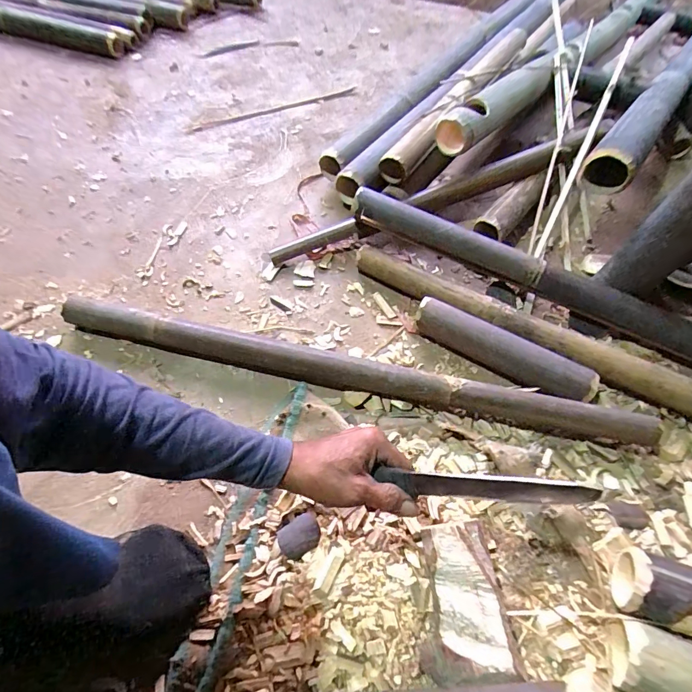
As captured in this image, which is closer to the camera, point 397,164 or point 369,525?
point 369,525

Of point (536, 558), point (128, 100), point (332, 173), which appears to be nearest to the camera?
point (536, 558)

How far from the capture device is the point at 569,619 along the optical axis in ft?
1.434

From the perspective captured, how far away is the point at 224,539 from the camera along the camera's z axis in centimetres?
48.8

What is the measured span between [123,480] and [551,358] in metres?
0.596

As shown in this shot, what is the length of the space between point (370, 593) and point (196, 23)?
1.434m

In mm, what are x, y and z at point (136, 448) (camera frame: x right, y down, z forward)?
(-176, 86, 339)

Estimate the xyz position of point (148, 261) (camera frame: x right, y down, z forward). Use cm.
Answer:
(-34.4, -14.8, 70.5)

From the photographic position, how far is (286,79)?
1.009 meters

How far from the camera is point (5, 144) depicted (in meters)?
0.842

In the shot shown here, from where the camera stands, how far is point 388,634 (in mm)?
438

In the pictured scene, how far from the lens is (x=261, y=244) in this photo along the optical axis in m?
0.729

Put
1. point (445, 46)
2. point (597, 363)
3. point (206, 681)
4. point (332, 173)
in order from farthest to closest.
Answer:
1. point (445, 46)
2. point (332, 173)
3. point (597, 363)
4. point (206, 681)

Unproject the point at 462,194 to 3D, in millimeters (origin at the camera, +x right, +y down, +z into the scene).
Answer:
(213, -279, 742)

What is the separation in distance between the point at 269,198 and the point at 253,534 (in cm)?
61.0

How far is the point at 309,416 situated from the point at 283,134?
67.0 cm

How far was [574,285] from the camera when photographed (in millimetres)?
626

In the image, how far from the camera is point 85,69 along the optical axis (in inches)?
38.73

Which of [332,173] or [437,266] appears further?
[332,173]

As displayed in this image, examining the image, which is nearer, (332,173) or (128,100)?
(332,173)

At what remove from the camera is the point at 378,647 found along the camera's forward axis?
0.430 metres

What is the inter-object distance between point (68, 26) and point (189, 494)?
1253 millimetres

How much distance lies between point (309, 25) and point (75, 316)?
1199mm
